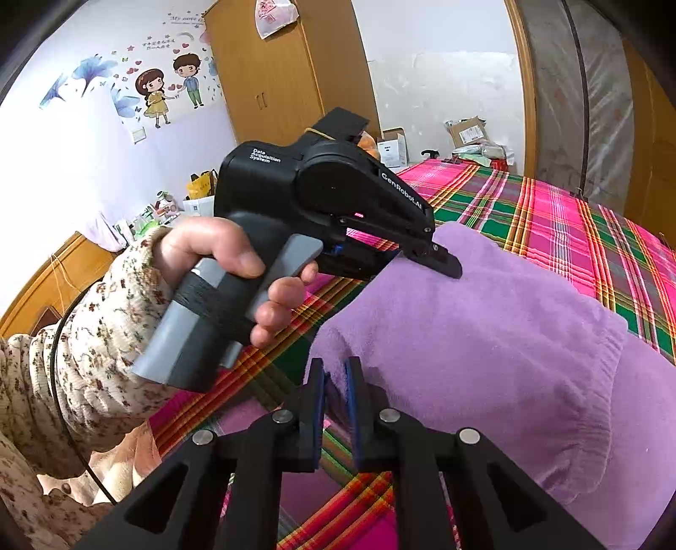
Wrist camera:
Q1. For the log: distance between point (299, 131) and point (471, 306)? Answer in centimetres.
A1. approximately 139.1 centimetres

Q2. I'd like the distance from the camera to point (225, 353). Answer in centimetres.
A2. approximately 10.9 centimetres

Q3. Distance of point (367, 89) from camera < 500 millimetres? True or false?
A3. false

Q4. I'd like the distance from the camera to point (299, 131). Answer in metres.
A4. approximately 1.186 metres

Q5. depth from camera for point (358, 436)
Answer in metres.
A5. approximately 0.069 metres

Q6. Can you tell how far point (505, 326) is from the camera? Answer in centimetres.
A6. approximately 14.4 centimetres

